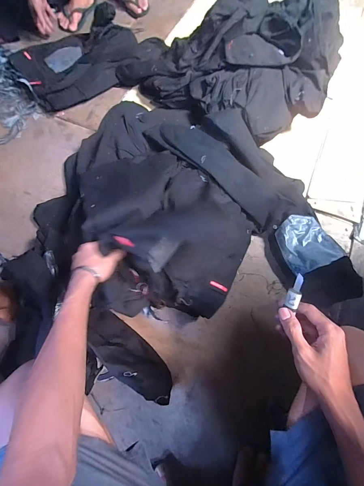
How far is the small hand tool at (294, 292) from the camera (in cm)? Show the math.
Opposite edges: (302, 275), (288, 309)
Actual span across the line of sight: about 5.3 cm
Span in pixels = sqrt((302 - 288)^2 + (309 - 275)^2) = 37 px
Focal length: about 260 px
Depth = focal length * actual span / span in pixels = 260 * 5.3 / 37 = 37.2 cm
